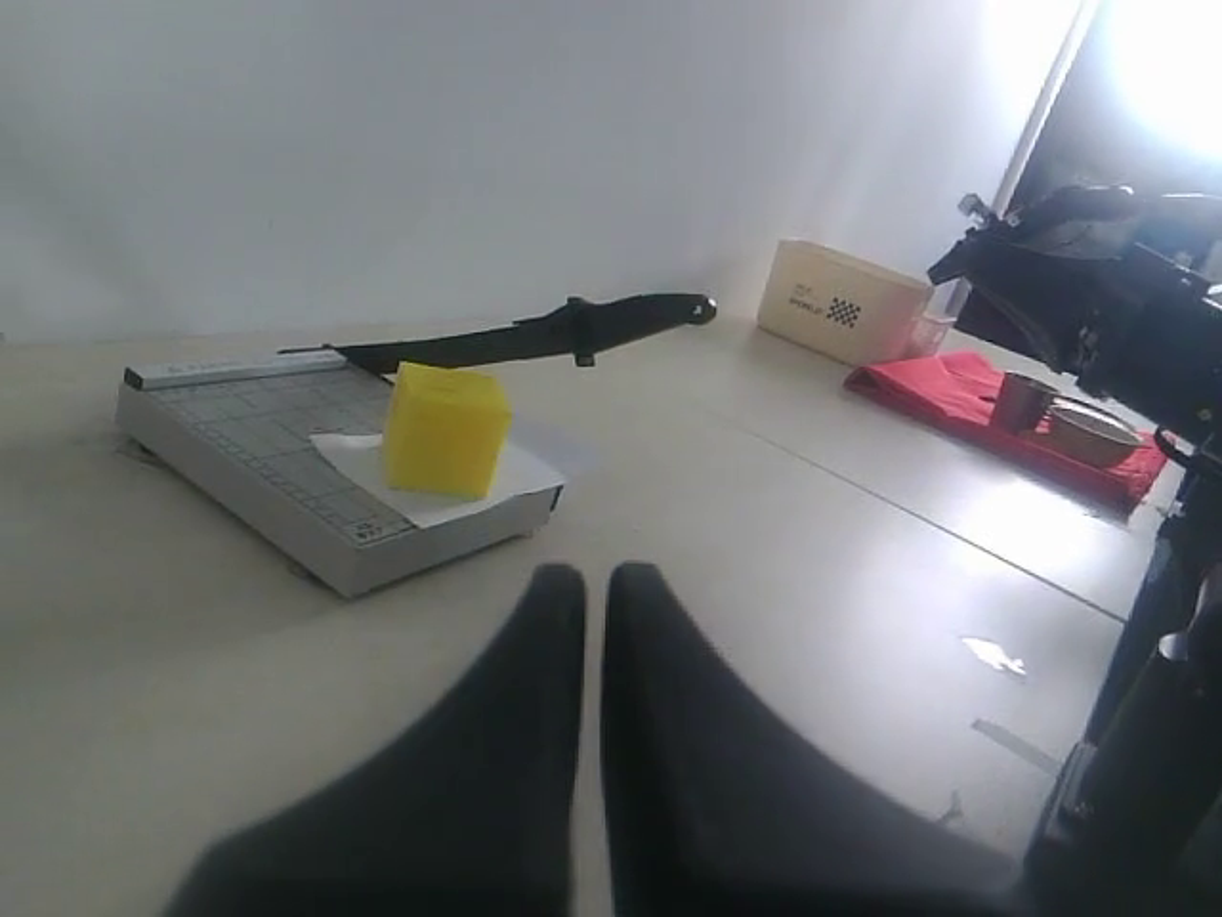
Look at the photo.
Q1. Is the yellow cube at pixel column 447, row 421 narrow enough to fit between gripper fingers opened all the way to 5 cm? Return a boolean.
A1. False

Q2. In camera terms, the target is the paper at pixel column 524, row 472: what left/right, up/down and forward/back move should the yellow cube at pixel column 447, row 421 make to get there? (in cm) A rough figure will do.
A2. 4 cm right, 4 cm down and 8 cm forward.

